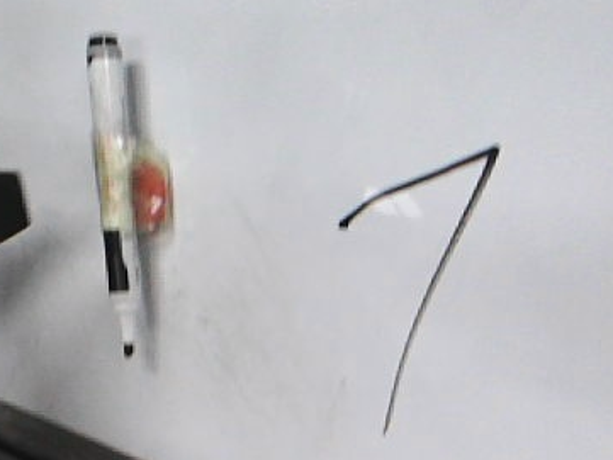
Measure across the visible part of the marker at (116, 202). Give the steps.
Physical span ~ 14.0 cm
Edges: (104, 34), (127, 355)
Apparent span = sqrt((127 - 104)**2 + (355 - 34)**2) = 322 px
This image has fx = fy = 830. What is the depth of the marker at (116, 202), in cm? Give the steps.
Depth = focal length * physical span / apparent span = 830 * 14.0 / 322 = 36.1 cm
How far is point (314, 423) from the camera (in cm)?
34.0
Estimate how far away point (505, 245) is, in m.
0.278
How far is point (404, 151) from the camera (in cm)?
29.7
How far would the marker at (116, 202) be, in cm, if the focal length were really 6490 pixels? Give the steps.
Depth = focal length * physical span / apparent span = 6490 * 14.0 / 322 = 282.2 cm
